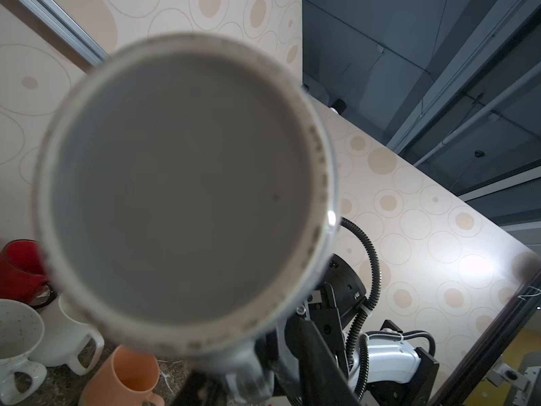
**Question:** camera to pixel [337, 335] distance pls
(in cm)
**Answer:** Around 17.7 centimeters

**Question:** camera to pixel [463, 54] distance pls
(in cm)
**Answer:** Around 201.0 centimeters

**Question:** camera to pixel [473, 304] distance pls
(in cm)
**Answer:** Around 76.7 centimeters

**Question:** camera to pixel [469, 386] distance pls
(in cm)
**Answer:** Around 70.3 centimeters

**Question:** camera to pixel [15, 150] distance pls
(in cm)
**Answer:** Around 37.3 centimeters

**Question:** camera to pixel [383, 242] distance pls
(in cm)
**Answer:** Around 84.2 centimeters

